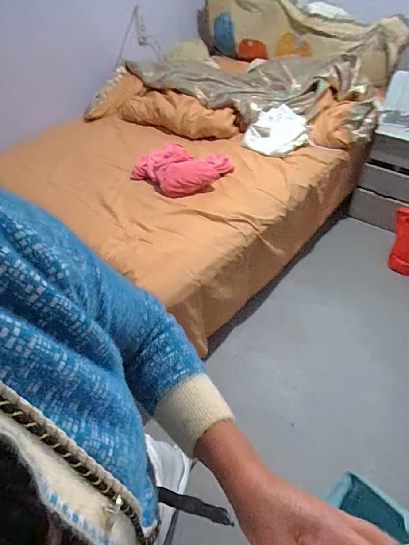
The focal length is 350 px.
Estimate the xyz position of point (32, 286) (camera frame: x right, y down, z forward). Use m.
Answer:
(-0.111, 0.009, 0.228)

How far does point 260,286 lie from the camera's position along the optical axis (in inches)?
63.91

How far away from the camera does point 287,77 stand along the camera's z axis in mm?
1864

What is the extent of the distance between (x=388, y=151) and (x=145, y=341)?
1.758 m

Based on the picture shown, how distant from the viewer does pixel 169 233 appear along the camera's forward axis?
1.363 meters

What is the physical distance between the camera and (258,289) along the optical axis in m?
1.622

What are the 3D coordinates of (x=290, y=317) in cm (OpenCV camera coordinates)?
(44.4, 23.5, 183.5)

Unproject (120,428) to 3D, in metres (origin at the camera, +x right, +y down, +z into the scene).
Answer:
(-0.065, 0.121, 0.274)

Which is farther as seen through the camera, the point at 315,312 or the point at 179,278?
the point at 315,312

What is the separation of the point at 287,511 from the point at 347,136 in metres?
1.764

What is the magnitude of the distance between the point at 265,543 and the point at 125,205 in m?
1.399

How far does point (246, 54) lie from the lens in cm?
225.6

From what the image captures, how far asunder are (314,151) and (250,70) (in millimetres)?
729

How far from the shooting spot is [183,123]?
189.3cm

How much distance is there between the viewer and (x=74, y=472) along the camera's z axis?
0.734ft

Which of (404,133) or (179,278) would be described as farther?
(404,133)

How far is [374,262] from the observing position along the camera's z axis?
1959mm

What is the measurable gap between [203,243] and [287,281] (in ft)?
2.641

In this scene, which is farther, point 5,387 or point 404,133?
point 404,133

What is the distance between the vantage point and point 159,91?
193.0cm

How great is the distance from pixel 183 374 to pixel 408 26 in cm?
184.7

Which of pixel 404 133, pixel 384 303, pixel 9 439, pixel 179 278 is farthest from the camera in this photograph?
pixel 384 303

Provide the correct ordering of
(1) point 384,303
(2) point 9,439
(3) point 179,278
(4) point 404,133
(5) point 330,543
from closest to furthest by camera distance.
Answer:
(2) point 9,439 < (5) point 330,543 < (3) point 179,278 < (4) point 404,133 < (1) point 384,303
